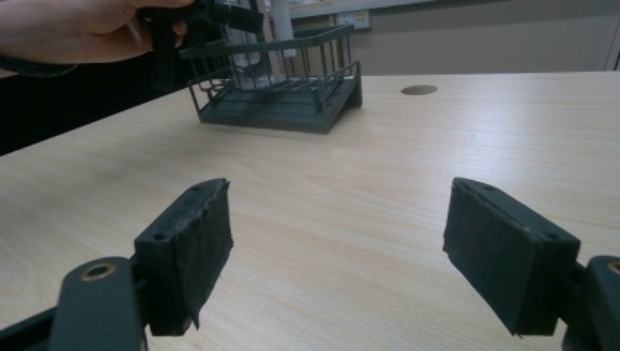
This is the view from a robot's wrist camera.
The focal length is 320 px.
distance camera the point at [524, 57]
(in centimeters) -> 139.0 cm
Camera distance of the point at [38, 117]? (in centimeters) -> 73.2 cm
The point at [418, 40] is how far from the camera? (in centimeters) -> 161.2 cm
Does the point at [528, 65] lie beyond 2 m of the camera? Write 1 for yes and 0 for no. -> 0
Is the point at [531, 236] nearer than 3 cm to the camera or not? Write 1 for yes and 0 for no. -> 0
